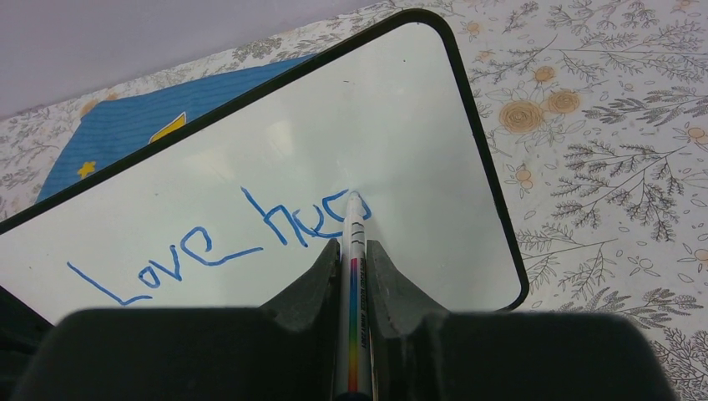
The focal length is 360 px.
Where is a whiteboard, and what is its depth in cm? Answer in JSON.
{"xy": [195, 225], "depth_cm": 21.0}
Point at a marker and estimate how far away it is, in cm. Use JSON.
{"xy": [352, 373], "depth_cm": 8.3}
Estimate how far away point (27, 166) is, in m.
0.57
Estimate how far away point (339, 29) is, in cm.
48.5
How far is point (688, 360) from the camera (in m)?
0.24
